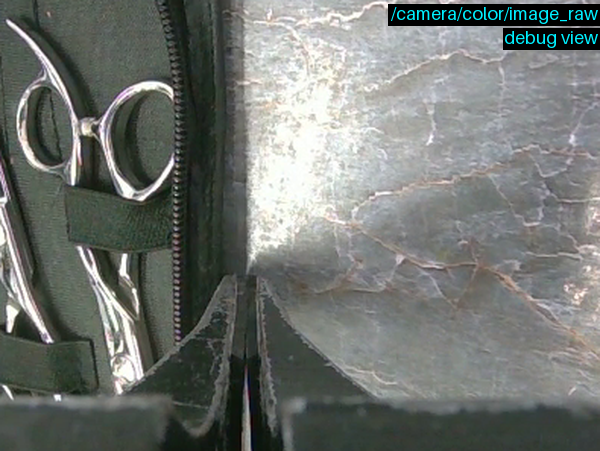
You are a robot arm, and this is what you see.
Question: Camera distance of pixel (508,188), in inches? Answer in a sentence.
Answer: Pixel (508,188) sits 5.0 inches from the camera.

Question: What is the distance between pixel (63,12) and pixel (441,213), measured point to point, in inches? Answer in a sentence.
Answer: The distance of pixel (63,12) from pixel (441,213) is about 4.3 inches.

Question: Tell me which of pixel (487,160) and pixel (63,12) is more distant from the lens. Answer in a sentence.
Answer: Out of pixel (487,160) and pixel (63,12), the one further from the camera is pixel (63,12).

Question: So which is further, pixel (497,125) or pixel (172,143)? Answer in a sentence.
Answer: Looking at pixel (497,125) and pixel (172,143), the one further back is pixel (172,143).

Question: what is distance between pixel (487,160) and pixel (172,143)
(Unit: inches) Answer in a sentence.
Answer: The straight-line distance between pixel (487,160) and pixel (172,143) is 3.0 inches.

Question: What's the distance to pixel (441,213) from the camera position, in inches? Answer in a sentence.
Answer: Pixel (441,213) appears at a camera distance of 5.3 inches.

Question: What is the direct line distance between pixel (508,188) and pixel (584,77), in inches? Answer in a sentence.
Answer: The segment joining pixel (508,188) and pixel (584,77) has a length of 1.0 inches.

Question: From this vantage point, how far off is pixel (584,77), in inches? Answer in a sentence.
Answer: In this image, the depth of pixel (584,77) is roughly 4.7 inches.

